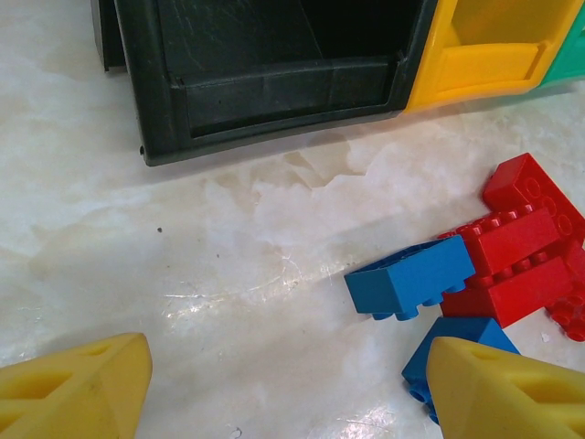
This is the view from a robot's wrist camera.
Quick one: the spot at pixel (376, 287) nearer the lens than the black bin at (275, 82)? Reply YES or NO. NO.
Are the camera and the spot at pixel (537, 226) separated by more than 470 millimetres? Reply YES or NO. NO.
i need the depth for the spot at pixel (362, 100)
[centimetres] 15.5 centimetres.
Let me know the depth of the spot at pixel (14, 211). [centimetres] 12.4 centimetres.
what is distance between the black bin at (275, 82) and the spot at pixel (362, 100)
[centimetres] 4.5 centimetres.
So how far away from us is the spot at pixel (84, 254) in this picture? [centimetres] 13.0 centimetres.
